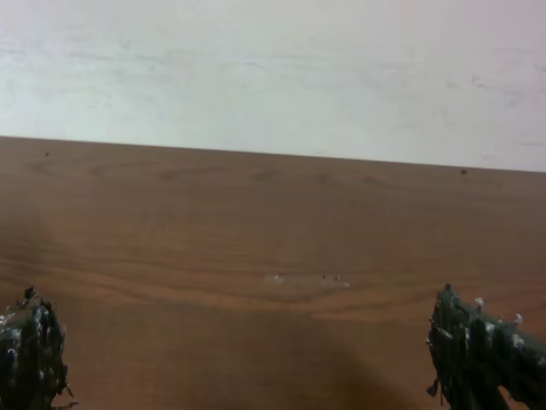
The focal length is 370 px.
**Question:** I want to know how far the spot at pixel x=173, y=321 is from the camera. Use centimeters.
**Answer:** 30.3 cm

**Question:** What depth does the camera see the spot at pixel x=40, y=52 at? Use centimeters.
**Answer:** 52.5 cm

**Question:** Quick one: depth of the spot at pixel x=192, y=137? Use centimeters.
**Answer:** 59.8 cm

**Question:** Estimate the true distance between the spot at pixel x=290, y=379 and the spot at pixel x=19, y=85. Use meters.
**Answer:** 0.589 m

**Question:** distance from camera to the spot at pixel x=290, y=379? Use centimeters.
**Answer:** 27.1 cm

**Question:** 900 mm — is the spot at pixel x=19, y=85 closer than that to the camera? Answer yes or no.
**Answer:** Yes

